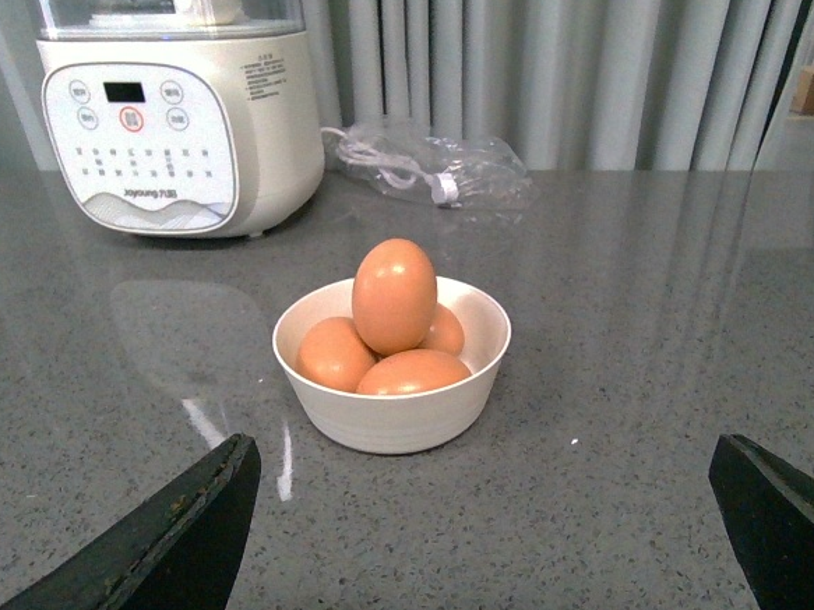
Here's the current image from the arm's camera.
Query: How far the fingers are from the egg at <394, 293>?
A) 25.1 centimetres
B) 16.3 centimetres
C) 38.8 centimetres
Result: B
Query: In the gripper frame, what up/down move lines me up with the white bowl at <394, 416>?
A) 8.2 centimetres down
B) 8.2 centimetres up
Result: A
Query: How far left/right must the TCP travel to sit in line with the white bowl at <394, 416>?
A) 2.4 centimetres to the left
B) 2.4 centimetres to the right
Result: A
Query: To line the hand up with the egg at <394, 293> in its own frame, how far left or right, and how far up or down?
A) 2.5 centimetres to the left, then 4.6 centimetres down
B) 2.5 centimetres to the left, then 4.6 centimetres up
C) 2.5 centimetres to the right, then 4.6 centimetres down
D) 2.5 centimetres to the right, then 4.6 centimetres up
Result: A
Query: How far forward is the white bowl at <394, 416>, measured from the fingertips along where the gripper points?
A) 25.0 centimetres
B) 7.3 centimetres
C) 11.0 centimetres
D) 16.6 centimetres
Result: C
